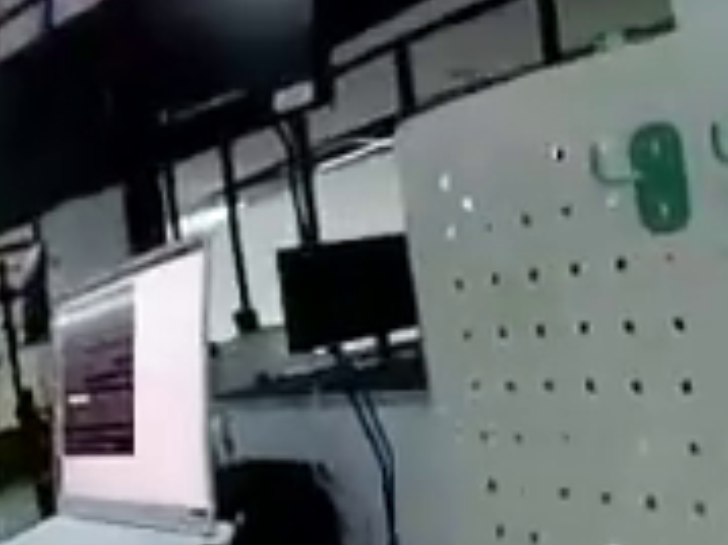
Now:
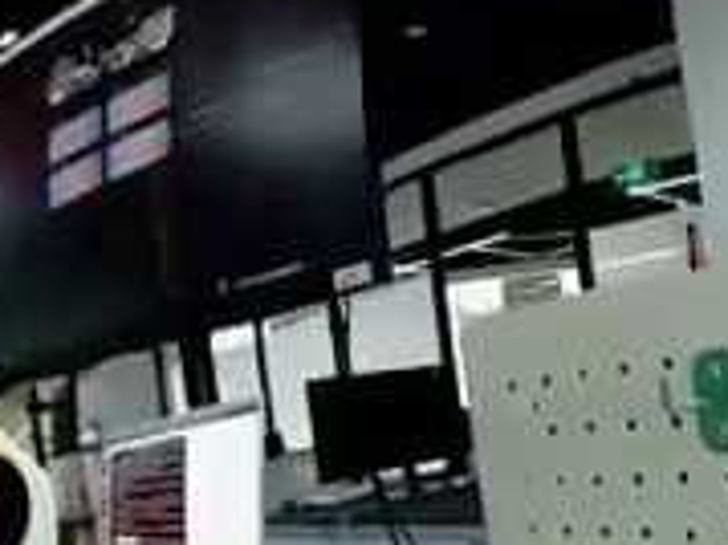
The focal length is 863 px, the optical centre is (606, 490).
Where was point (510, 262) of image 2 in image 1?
hidden
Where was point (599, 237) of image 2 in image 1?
hidden
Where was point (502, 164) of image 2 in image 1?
[478, 34]
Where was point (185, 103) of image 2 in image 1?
out of view
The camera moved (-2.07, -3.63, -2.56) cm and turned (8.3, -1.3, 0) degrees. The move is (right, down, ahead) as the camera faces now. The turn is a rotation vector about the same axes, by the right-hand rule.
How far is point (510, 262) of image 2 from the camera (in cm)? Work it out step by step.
Same point in image 1: hidden, so can't triangulate
Depth ≈ 454.6 cm
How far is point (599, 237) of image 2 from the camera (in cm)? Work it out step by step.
Same point in image 1: hidden, so can't triangulate
Depth ≈ 416.4 cm
